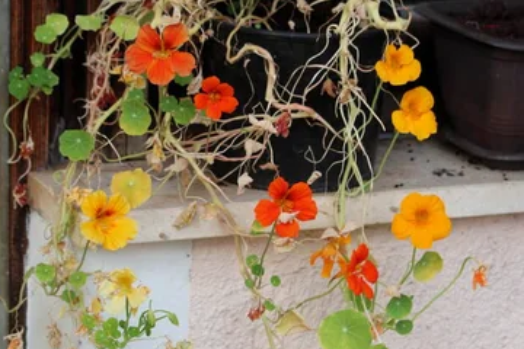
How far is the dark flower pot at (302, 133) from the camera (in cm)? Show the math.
Edges: (202, 54), (380, 54)
Real size ≈ 15.9 cm
Apparent size = 380 − 202 = 178 px
Focal length ≈ 2330 px
Distance = focal length × real size ÷ apparent size = 2330 × 15.9 ÷ 178 = 208.1 cm
